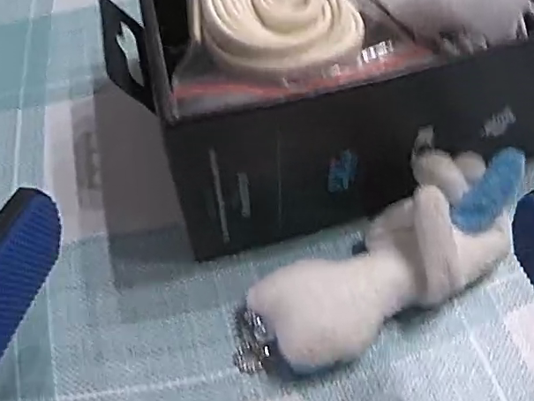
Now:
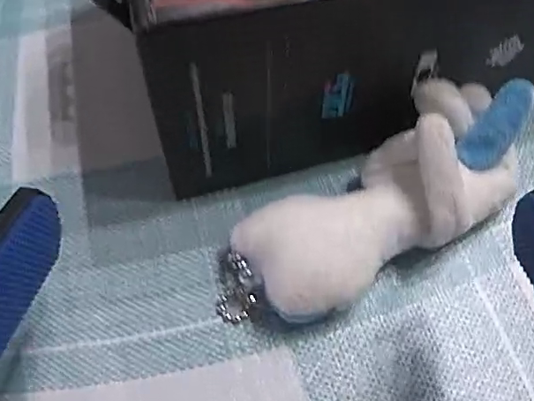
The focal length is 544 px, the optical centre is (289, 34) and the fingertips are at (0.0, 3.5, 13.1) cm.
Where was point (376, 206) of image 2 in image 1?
[378, 269]
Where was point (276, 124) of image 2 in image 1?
[287, 196]
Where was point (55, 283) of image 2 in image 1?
[85, 336]
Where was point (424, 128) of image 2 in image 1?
[420, 200]
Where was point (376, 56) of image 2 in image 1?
[377, 134]
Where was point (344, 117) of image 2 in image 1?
[349, 189]
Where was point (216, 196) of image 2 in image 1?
[233, 259]
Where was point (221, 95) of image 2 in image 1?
[236, 174]
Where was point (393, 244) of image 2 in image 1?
[393, 303]
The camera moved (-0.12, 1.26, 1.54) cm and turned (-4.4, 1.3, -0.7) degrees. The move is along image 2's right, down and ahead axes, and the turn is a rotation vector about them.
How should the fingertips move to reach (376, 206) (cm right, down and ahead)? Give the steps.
Match in image 1: (378, 269)
Lens distortion: too large to triangulate
Depth by eye ≈ 14.2 cm
Right of the camera ≈ 2.4 cm
Down from the camera ≈ 4.7 cm
From the fingertips = (right, down, depth) − fingertips = (2.4, 4.7, 14.2) − (0.0, 3.5, 13.1) = (2.4, 1.2, 1.1) cm
Would the fingertips close on that exact spot? maybe
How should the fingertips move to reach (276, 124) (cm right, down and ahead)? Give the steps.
Match in image 1: (287, 196)
Lens distortion: too large to triangulate
Depth by eye ≈ 15.2 cm
Right of the camera = (x − centre x) × depth ÷ focal length = (276 − 289) × 15.2 ÷ 544 = -0.4 cm
Down from the camera = (y − centre y) × depth ÷ focal length = (124 − 34) × 15.2 ÷ 544 = 2.5 cm
From the fingertips = (right, down, depth) − fingertips = (-0.4, 2.5, 15.2) − (0.0, 3.5, 13.1) = (-0.4, -1.0, 2.1) cm
Would the fingertips close on that exact spot? no
